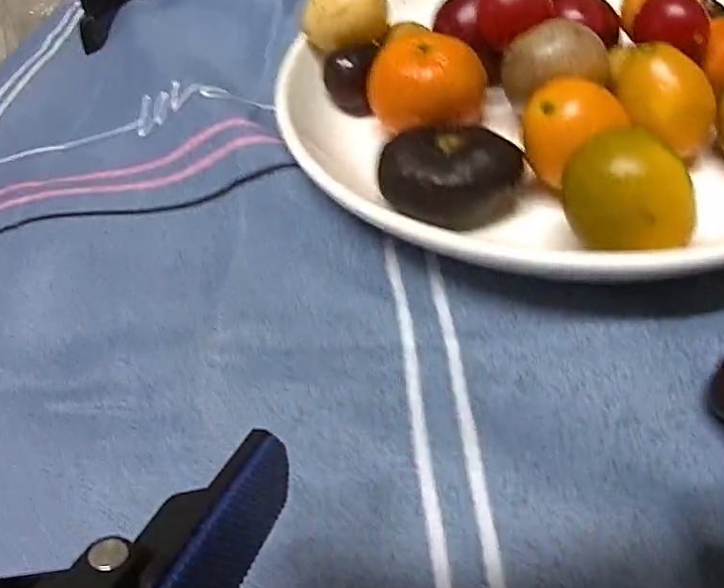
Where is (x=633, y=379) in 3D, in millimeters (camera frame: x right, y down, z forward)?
(75, 25, 151)

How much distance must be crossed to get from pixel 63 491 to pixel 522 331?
0.528 ft

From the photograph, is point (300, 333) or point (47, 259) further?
point (47, 259)

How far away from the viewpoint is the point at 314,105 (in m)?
0.24

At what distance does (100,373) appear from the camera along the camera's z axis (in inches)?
7.85

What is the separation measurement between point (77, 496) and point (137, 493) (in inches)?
1.01

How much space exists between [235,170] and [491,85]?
0.12 meters

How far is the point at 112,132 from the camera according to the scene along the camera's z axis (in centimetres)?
30.5

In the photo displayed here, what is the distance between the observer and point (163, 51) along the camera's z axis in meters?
0.36

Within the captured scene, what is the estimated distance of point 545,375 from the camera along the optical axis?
0.16m

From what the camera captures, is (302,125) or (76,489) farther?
(302,125)

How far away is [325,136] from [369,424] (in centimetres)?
11.9

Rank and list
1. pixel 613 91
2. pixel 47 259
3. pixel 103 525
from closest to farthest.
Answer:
pixel 103 525 → pixel 613 91 → pixel 47 259

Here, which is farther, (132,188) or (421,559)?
(132,188)

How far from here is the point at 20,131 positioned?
339 mm

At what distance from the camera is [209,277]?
0.21 m

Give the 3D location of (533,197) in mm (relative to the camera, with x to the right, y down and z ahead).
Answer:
(60, -34, 197)

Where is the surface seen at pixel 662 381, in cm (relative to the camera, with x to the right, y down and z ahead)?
(8.3, 2.6, 14.8)

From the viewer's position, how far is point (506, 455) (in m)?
0.15

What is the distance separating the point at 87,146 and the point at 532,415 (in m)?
0.28

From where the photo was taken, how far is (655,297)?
0.16m

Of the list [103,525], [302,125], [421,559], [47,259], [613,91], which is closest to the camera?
[421,559]

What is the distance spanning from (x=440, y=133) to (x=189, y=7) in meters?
0.32
